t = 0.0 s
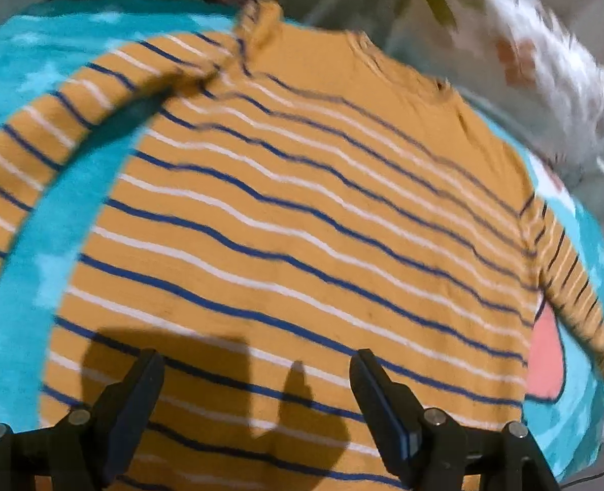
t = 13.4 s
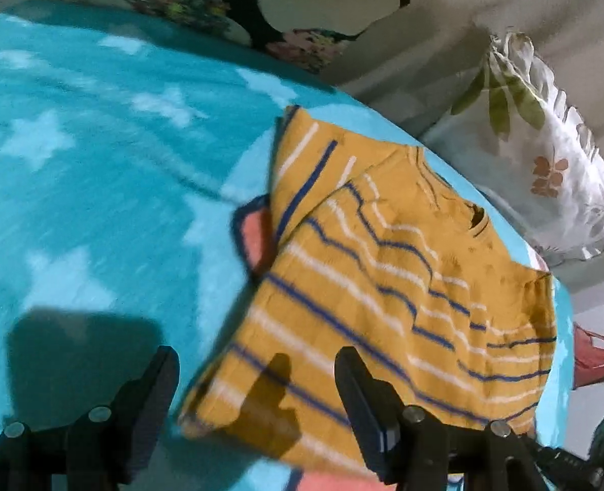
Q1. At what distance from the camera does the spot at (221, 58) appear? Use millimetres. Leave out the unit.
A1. 253

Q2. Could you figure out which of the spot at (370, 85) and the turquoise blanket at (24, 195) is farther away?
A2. spot at (370, 85)

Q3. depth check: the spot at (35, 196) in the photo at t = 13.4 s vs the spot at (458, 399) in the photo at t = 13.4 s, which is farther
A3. spot at (458, 399) in the photo at t = 13.4 s

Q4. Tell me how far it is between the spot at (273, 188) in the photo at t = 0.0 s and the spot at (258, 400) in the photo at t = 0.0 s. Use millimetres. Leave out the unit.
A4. 138

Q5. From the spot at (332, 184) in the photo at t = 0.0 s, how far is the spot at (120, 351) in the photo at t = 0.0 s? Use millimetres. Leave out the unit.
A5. 183

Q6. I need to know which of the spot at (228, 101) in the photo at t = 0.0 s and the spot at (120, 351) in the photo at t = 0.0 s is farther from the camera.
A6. spot at (228, 101) in the photo at t = 0.0 s

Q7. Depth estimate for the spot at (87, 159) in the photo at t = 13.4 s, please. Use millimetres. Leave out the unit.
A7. 164

